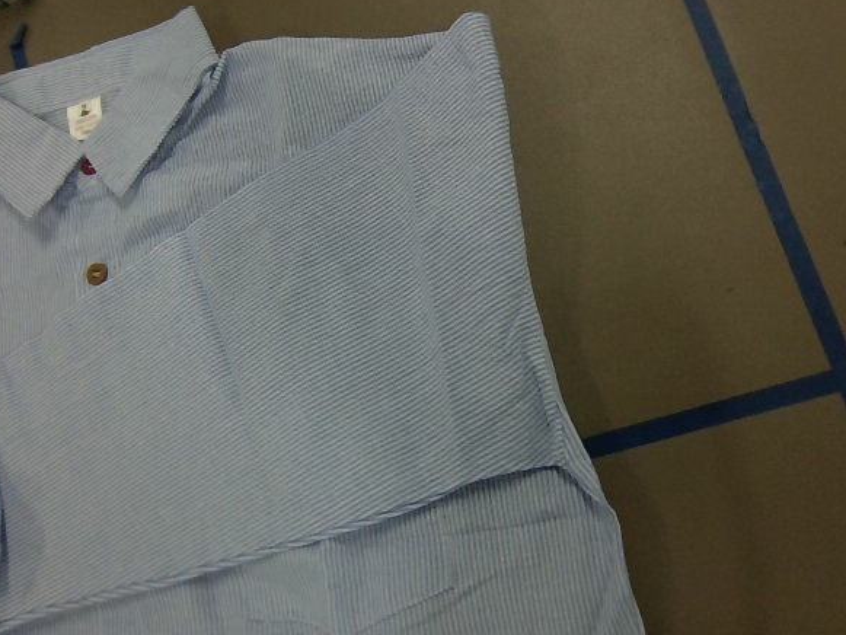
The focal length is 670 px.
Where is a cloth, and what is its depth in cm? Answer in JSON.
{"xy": [303, 359], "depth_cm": 34.3}
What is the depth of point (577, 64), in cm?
35.3
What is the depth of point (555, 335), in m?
0.327
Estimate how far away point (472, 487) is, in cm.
31.6
